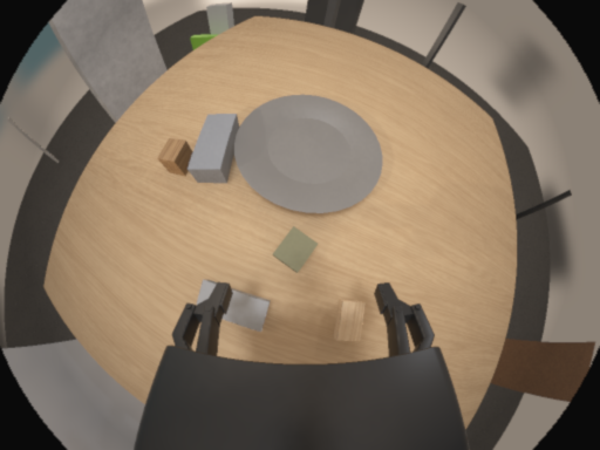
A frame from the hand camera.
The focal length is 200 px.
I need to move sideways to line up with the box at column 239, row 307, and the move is 2.6 in to the left.
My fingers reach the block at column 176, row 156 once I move 6.4 in to the left, 2.9 in up and 5.3 in forward.
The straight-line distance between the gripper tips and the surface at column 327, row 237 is 4.7 in.
